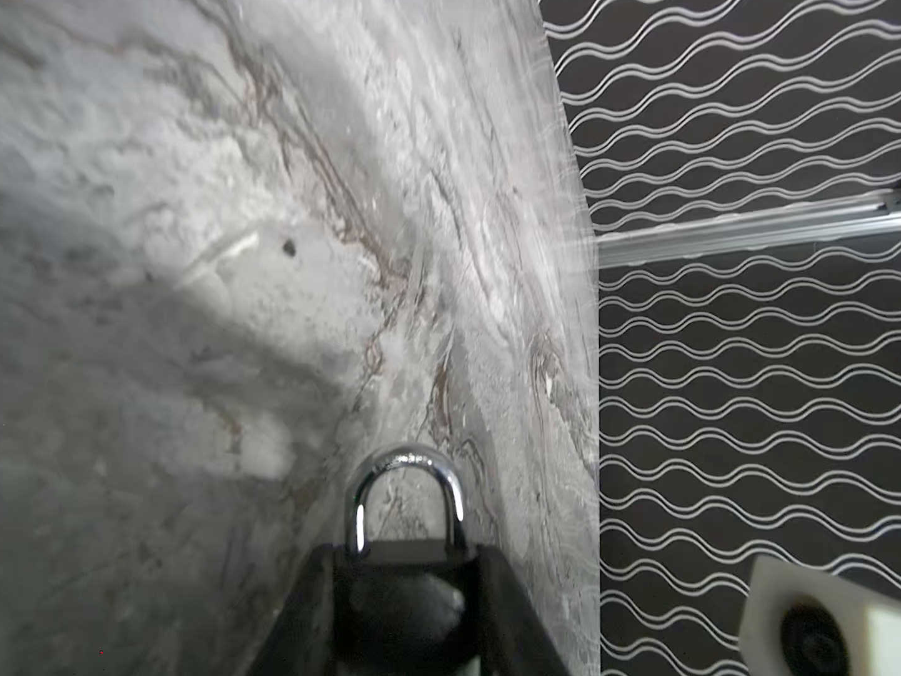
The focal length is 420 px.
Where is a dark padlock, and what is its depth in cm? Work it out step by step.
Position in the image: (404, 582)
Endpoints: (334, 575), (476, 572)
Size in pixels = sqrt((476 - 334)^2 + (575 - 572)^2) = 142 px
Real size: about 2.8 cm
Depth = focal length * real size / size in pixels = 420 * 2.8 / 142 = 8.3 cm
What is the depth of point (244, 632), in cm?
9.0
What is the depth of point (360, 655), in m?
0.080
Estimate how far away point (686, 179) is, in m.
0.587
